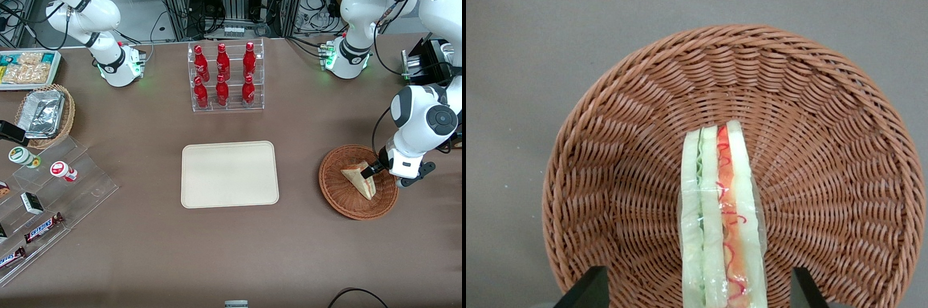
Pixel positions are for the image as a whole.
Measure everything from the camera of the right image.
<question>Lateral offset direction of the basket at x=851, y=184 relative to the TCP: left or right?</question>
<answer>right</answer>
<question>How far is it from the fingertips to the sandwich at x=721, y=241? A rough figure will do. Spell it out.</question>
<answer>three centimetres</answer>
<question>How far does the camera sit from the basket at x=851, y=184? A rough figure will do. Spell it out.</question>
<answer>twenty-eight centimetres</answer>
